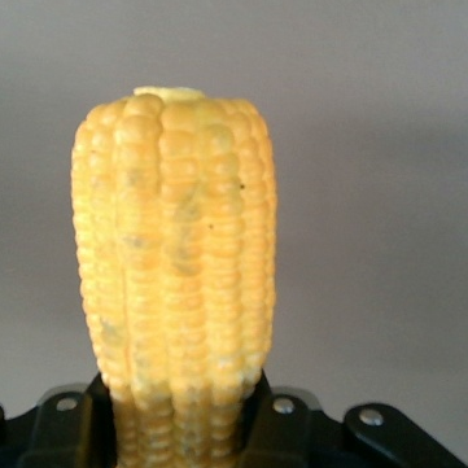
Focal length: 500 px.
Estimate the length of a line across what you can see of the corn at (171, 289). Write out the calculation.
Physical size: about 4.5 cm
Endpoints: (81, 289), (274, 289)
Size in pixels = 274 - 81 = 193 px
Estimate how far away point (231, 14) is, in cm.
29.2
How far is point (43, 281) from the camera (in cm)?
35.2
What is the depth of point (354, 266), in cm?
33.4
